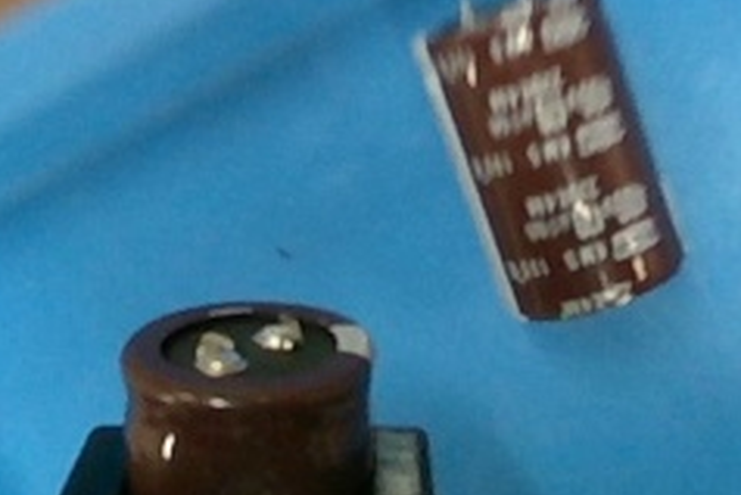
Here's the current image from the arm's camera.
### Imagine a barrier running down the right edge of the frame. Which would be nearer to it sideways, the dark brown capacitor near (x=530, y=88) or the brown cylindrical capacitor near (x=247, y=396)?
The dark brown capacitor

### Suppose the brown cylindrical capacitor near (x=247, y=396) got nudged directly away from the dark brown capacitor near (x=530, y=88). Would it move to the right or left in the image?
Left

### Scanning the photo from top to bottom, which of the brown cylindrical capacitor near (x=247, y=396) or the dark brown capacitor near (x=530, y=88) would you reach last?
The brown cylindrical capacitor

